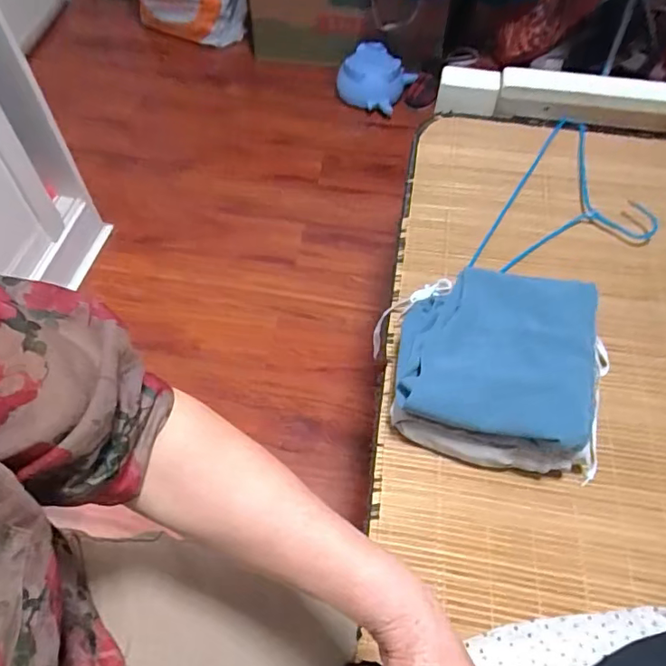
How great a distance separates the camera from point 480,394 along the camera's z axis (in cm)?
53.9

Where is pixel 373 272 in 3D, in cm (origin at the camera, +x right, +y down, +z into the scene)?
(9.5, -14.2, 126.2)

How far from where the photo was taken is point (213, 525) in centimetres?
32.8

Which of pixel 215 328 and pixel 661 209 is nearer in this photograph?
pixel 661 209

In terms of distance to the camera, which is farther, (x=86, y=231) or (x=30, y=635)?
(x=86, y=231)

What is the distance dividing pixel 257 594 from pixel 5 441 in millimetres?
291

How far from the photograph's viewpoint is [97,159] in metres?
1.56

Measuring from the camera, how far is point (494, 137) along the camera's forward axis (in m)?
0.89

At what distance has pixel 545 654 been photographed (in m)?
0.47

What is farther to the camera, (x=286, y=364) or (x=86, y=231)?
(x=86, y=231)

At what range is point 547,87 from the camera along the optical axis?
88.5cm

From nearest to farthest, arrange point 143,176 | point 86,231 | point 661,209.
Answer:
1. point 661,209
2. point 86,231
3. point 143,176

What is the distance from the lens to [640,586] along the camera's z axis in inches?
21.04

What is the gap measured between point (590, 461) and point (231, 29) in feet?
5.82

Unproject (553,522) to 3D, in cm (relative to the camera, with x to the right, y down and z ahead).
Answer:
(23.3, 20.1, 56.6)

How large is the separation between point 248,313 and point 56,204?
1.733 ft

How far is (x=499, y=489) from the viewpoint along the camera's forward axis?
58.2 cm

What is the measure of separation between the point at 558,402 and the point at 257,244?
3.088 ft

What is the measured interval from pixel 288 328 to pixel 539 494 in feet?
2.31

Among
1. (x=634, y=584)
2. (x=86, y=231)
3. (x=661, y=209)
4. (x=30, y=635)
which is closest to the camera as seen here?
(x=30, y=635)

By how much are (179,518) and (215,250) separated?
1.06 meters

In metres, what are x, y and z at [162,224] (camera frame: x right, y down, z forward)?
(-0.458, -0.290, 1.434)

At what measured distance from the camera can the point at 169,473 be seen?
327 millimetres
